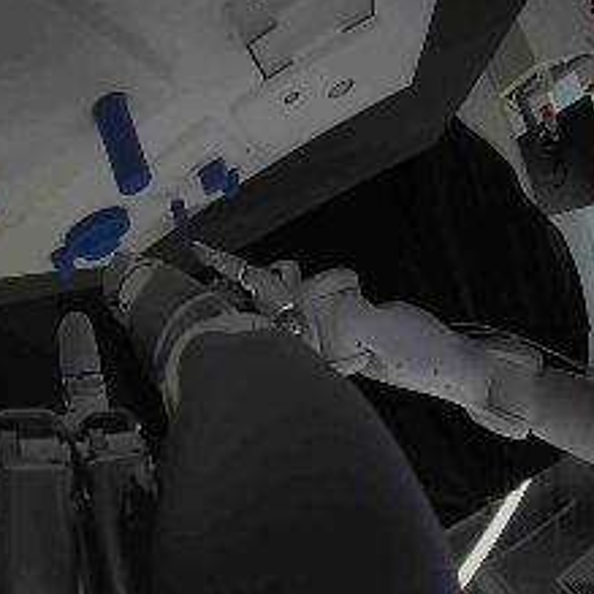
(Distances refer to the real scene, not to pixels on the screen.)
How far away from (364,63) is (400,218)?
43.52 inches

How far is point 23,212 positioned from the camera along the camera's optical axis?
188 millimetres

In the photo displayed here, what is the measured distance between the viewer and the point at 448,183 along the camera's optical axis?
1406mm

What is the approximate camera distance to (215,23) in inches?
6.46

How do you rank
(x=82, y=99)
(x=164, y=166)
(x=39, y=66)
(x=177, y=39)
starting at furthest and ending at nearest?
(x=164, y=166), (x=177, y=39), (x=82, y=99), (x=39, y=66)

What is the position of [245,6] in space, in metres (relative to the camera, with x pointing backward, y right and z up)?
(-0.154, -0.016, 0.108)

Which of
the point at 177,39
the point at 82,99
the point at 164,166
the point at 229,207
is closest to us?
the point at 82,99

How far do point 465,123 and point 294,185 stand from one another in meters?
1.279

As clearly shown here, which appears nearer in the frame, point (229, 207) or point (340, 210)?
point (229, 207)

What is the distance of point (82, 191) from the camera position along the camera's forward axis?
21.6 cm

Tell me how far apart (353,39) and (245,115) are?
87 mm

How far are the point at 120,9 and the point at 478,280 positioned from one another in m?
1.441

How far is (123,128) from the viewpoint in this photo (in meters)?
0.145

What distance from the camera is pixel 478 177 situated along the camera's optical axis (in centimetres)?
144.6

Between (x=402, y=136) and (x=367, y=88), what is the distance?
297mm

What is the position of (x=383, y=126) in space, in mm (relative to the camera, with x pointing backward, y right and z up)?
(-482, 121, 180)

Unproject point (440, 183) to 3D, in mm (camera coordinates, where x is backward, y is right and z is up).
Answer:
(-1397, 561, 352)

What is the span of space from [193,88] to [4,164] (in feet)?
0.367

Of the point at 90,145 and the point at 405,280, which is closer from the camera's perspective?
the point at 90,145

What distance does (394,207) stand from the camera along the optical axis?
1330 millimetres

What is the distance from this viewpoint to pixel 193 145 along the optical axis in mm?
259

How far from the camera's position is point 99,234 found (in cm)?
26.9

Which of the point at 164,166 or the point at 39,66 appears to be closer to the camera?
the point at 39,66
